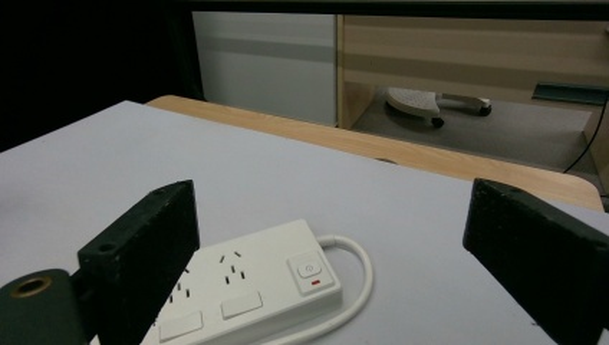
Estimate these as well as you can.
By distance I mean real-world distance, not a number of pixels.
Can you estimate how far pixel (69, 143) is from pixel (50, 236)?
Straight line: 9.5 inches.
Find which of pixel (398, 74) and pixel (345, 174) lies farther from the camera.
Pixel (398, 74) is more distant.
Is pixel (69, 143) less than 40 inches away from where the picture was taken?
yes
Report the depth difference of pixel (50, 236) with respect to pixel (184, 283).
3.4 inches more distance.
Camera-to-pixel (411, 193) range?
Looks like 14.2 inches.
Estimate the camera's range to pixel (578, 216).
12.5 inches, roughly.
